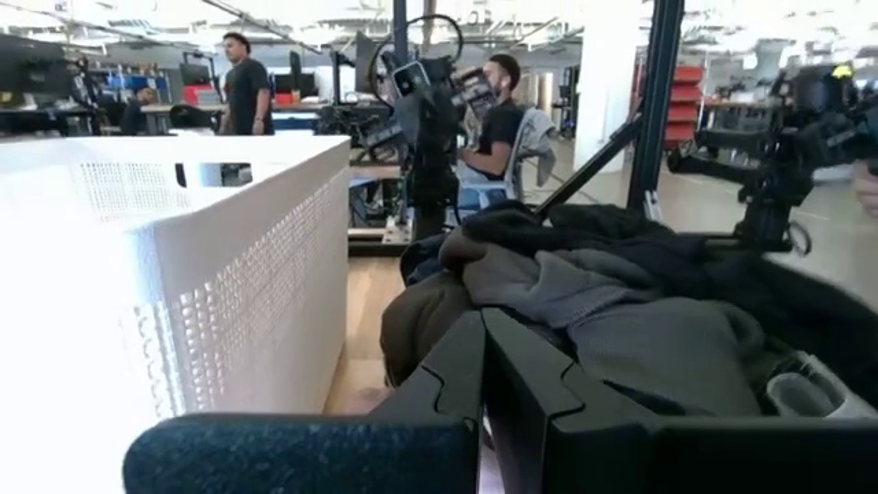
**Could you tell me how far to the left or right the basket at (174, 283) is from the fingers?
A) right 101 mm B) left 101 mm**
B) left 101 mm

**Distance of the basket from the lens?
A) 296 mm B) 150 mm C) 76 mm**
B) 150 mm

